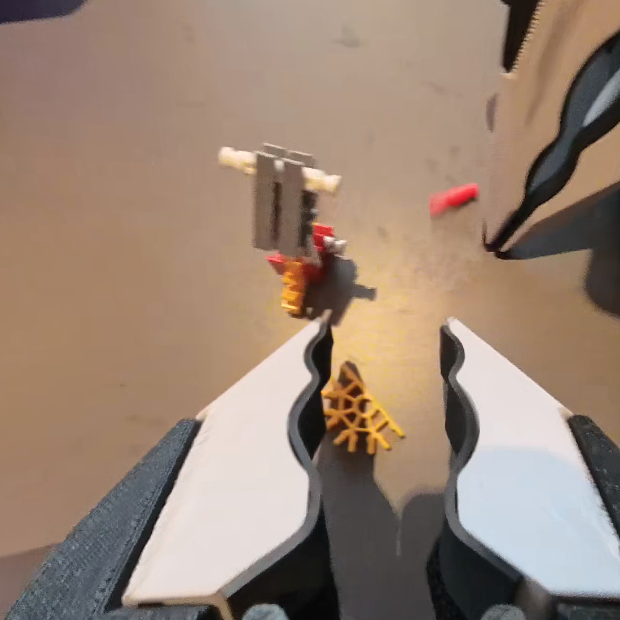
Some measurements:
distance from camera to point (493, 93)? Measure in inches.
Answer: Around 8.2 in
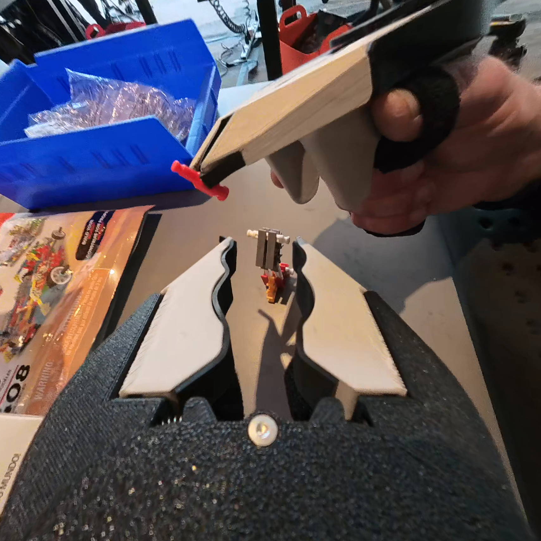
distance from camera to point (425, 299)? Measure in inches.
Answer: Around 8.5 in
